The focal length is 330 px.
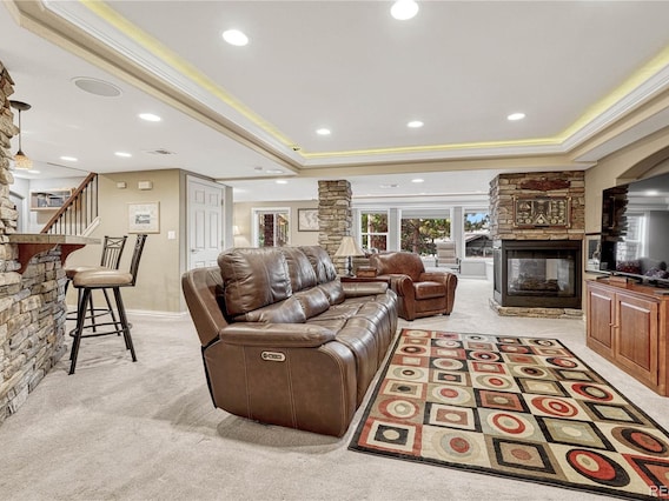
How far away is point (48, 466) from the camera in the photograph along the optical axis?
5.44 ft

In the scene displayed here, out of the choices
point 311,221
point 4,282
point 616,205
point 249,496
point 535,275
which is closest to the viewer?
point 249,496

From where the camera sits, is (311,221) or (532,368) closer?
(532,368)

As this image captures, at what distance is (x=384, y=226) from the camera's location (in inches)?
392

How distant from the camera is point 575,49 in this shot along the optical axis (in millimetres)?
2223

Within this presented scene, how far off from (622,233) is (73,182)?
8591 millimetres

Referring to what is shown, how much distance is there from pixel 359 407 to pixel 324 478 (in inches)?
26.5

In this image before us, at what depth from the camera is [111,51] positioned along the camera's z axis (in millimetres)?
2154

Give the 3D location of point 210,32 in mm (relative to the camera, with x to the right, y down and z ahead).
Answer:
(-782, -1385, 2149)

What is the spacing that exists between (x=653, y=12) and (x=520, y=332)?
314 cm

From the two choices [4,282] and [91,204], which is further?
[91,204]

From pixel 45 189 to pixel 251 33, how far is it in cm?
691

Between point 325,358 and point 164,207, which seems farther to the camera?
point 164,207

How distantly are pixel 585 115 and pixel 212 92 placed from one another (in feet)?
12.4

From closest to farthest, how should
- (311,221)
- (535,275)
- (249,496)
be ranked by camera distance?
(249,496) → (535,275) → (311,221)

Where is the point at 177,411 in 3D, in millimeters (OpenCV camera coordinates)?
(-997, 1025, 2172)

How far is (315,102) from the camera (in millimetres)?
3195

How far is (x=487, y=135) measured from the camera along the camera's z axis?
13.3ft

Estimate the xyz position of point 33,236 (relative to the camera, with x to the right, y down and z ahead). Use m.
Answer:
(-1.95, -0.09, 2.25)

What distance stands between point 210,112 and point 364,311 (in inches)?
90.3

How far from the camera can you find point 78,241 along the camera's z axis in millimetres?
2495

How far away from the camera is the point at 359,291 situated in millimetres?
3657

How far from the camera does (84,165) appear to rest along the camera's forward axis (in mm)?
4930
